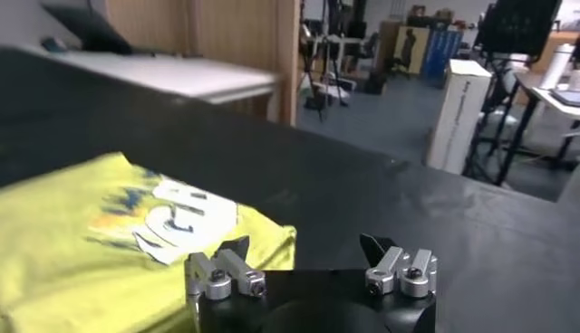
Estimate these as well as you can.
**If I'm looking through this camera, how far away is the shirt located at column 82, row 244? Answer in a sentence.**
In this image, the depth of the shirt located at column 82, row 244 is roughly 9.9 inches.

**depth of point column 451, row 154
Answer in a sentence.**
In camera coordinates, point column 451, row 154 has a depth of 42.1 inches.

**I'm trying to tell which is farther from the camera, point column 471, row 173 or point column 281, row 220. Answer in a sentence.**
In this photo, of point column 471, row 173 and point column 281, row 220, the more distant one is point column 471, row 173.

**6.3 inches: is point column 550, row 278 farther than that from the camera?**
Yes

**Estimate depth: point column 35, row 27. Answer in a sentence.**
Point column 35, row 27 appears at a camera distance of 114.1 inches.

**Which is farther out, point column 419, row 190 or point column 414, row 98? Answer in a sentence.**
Of point column 419, row 190 and point column 414, row 98, the more distant from the viewpoint is point column 414, row 98.

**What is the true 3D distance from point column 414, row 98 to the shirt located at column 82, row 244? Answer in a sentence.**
The segment joining point column 414, row 98 and the shirt located at column 82, row 244 has a length of 199.9 inches.

